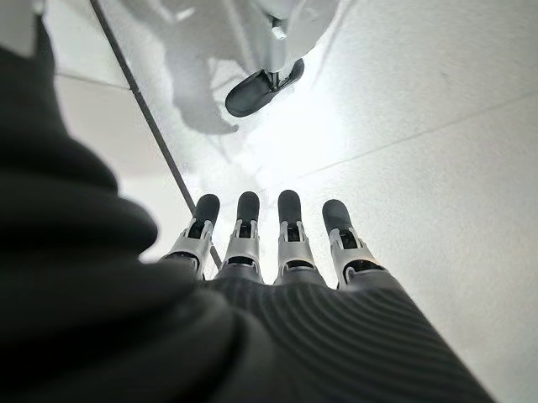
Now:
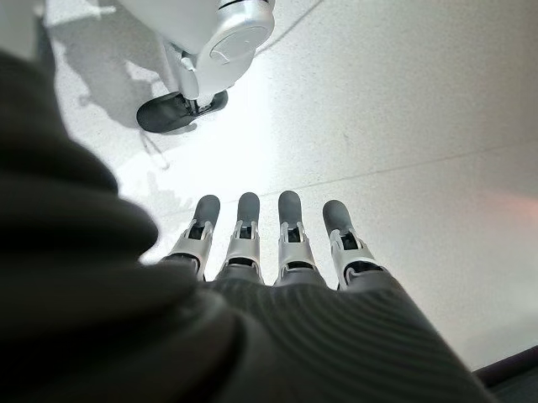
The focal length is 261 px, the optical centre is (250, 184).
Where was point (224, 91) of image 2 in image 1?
[301, 59]
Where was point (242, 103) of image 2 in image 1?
[320, 66]
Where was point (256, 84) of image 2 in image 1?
[331, 43]
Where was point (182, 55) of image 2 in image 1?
[273, 25]
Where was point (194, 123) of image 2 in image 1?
[275, 99]
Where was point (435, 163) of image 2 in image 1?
out of view
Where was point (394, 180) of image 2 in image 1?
[514, 114]
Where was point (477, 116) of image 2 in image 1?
out of view
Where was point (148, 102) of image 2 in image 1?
[233, 89]
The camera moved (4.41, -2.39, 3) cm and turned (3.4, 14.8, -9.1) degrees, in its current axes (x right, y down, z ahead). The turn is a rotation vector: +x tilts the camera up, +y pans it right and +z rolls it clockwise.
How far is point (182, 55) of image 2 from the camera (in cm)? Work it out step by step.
In image 1: (273, 25)
Lens distortion: small
Corrected for the turn = (273, 25) rotated by (-3.4, -14.8, 9.1) degrees = (229, 46)
Disparity in x = 229 - 182 = 47 px
Pixels from centre = 229 - 250 = -21 px
Depth = (focal length * move right - pixels from centre * move ahead) / disparity = (261 * 4.41 - (-21) * 3) / 47 = (1151.01 - (-63)) / 47 = 1214.01 / 47 = 25.8 cm
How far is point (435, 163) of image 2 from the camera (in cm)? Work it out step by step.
In image 1: out of view, so can't triangulate
Estimated depth ≈ 68.0 cm
